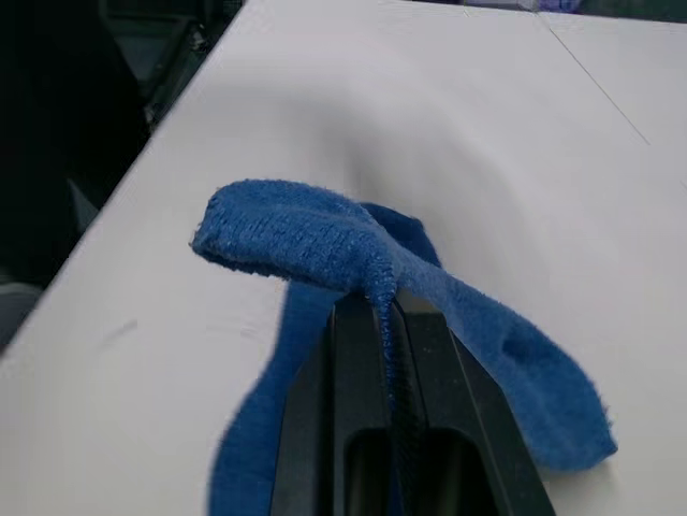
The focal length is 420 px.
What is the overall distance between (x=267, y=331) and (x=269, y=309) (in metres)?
0.012

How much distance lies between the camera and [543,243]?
0.791 feet

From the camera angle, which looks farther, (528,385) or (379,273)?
(528,385)

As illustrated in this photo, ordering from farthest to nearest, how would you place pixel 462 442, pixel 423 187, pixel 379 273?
pixel 423 187
pixel 379 273
pixel 462 442

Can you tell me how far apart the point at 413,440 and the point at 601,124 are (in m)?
0.386

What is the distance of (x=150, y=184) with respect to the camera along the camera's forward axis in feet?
0.833

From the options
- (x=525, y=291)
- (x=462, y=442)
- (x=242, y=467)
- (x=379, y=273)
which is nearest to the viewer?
(x=462, y=442)

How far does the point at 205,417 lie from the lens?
0.158 metres

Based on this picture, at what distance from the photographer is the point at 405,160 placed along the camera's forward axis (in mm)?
289

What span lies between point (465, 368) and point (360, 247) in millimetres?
35

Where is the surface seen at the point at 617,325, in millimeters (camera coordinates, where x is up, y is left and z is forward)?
(-33, -136, 205)

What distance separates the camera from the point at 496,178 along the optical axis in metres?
0.282

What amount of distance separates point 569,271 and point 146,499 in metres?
0.221

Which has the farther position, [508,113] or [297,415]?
[508,113]

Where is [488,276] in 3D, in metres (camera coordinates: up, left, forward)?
(-0.010, -0.077, 0.220)

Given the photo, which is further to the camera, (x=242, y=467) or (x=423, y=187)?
(x=423, y=187)

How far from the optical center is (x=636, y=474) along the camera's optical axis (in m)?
0.156

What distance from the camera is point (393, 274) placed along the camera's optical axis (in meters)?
0.091

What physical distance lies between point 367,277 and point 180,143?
0.785 ft

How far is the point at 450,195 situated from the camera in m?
0.266

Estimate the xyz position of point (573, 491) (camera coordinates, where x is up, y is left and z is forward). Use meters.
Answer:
(-0.084, -0.084, 0.150)

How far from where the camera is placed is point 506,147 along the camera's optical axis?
0.311 m
